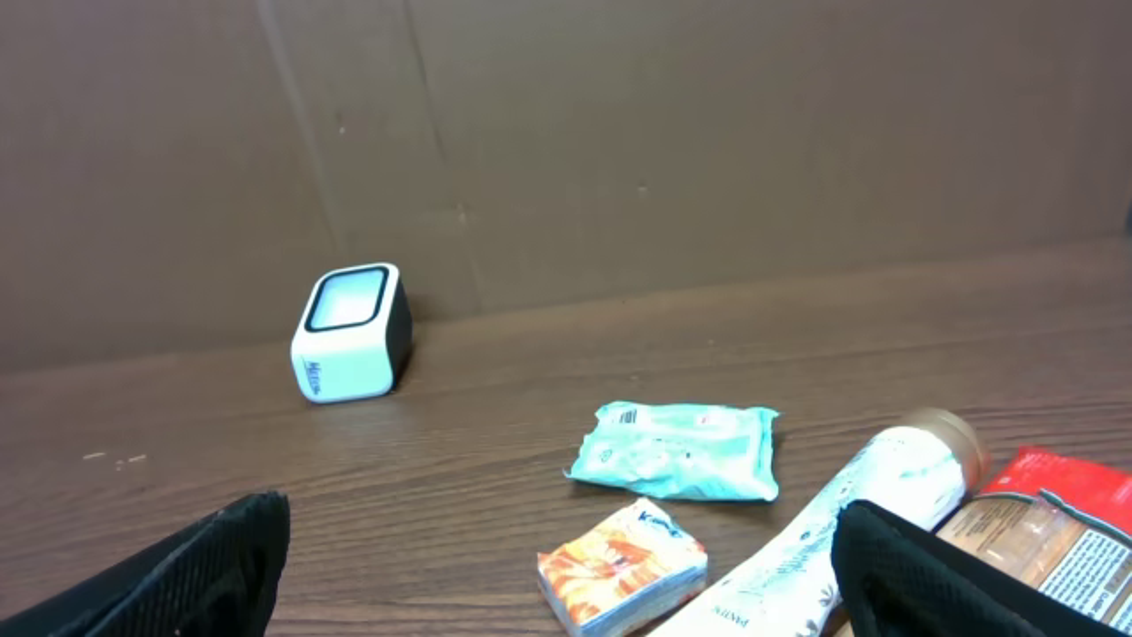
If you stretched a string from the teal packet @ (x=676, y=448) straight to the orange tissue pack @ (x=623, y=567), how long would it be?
About 9.6 centimeters.
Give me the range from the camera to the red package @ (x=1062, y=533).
Roughly 24.3 centimeters.
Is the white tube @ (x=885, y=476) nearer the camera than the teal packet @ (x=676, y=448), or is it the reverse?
That would be the white tube.
